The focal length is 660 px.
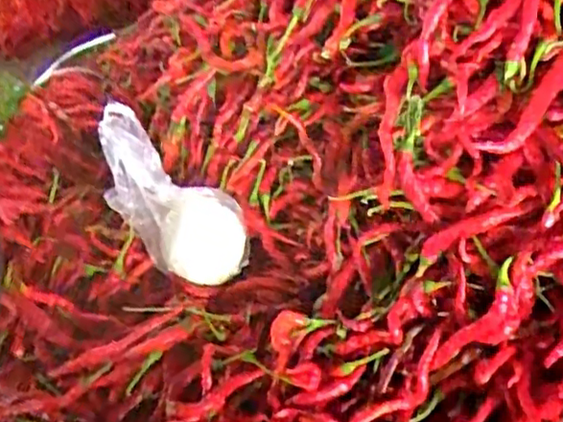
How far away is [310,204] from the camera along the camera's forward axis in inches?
27.24

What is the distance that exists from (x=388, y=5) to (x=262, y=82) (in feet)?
0.580

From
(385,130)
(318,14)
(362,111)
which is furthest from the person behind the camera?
(318,14)

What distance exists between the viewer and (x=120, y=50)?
38.79 inches

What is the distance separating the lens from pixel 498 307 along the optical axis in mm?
468

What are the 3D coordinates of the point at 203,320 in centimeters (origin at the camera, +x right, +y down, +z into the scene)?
(-7.5, 10.6, 64.2)

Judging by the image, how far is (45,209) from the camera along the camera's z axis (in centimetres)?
78.8

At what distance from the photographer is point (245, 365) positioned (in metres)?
0.595

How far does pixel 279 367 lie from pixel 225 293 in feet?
0.414

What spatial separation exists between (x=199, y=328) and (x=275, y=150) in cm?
20.9

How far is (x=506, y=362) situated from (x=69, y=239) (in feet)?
1.657

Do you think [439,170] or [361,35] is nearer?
[439,170]

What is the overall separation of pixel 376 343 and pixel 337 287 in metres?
0.079

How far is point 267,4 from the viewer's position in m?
0.736

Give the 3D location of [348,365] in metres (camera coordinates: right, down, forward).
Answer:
(0.057, 0.131, 0.555)

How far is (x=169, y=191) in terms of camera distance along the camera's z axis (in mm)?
708

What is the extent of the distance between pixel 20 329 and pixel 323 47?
42.3 cm

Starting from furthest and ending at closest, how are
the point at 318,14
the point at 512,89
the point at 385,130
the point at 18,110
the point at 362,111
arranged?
the point at 18,110
the point at 318,14
the point at 362,111
the point at 385,130
the point at 512,89

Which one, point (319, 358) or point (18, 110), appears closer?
point (319, 358)

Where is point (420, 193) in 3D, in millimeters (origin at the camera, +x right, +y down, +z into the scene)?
(113, -14, 530)

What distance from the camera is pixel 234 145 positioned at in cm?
77.1

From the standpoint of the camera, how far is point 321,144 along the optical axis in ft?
2.340

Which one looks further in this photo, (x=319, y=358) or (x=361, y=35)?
(x=361, y=35)
